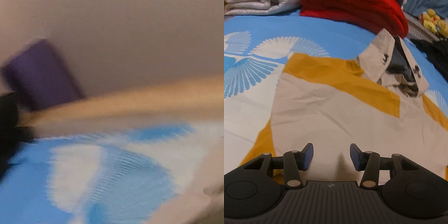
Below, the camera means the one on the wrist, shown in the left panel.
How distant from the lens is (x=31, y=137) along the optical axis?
0.758 m

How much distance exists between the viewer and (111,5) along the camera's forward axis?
2.855 feet

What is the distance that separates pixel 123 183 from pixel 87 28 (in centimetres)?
72.8

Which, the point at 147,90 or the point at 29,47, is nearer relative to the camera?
the point at 147,90

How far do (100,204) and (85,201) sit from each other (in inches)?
1.44

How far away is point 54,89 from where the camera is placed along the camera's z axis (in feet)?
3.773

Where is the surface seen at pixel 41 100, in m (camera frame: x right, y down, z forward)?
(-0.291, -0.055, 1.120)

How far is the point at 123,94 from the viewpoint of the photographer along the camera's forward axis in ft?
1.944

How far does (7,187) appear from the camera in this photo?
0.620 m

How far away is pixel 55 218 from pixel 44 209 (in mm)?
45

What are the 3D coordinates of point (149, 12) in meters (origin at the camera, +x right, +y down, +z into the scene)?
(0.101, -0.304, 0.807)

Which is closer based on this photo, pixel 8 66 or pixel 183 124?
pixel 183 124

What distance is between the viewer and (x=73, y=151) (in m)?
0.549

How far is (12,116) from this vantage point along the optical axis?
2.396ft

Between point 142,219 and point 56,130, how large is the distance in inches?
15.46

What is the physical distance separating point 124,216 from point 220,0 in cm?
60.4

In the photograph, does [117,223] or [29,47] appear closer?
[117,223]

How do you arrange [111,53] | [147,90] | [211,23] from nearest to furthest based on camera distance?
[147,90], [211,23], [111,53]

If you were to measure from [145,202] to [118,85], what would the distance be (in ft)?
2.498

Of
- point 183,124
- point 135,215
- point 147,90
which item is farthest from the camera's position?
point 147,90

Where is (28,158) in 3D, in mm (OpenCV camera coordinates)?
(-211, 107, 668)

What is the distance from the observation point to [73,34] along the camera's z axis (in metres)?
1.042

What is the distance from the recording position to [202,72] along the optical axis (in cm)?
82.6
